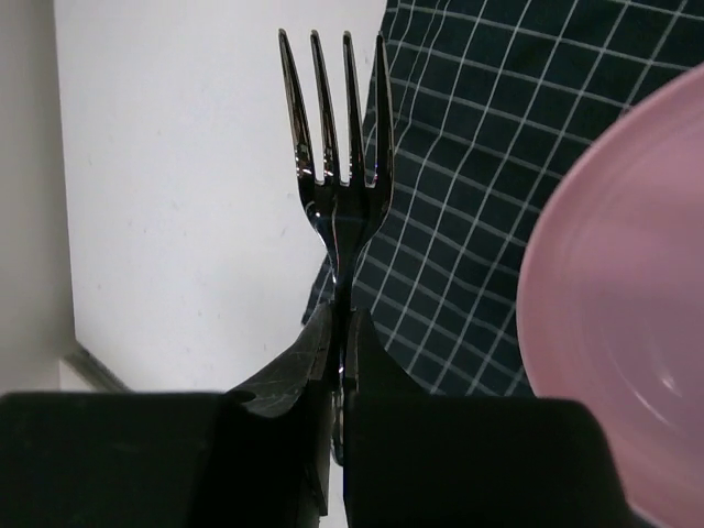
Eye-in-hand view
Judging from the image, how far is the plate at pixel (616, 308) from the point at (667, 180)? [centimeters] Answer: 5.5 centimeters
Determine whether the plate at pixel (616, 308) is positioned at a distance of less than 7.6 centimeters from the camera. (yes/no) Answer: No
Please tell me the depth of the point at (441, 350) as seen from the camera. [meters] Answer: 0.236 meters
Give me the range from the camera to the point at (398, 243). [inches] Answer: 9.3 inches
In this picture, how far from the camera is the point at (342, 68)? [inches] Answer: 9.4 inches
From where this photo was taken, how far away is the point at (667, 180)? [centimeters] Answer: 16.3 centimeters
